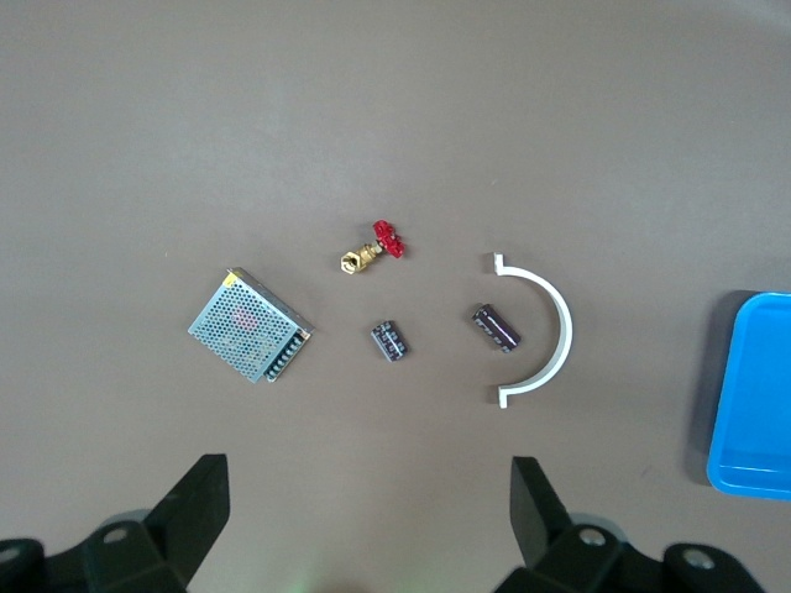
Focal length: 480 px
Up/down to aim the fingers at the red valve (camera frame): Up
distance from camera to the red valve: 22.4 inches
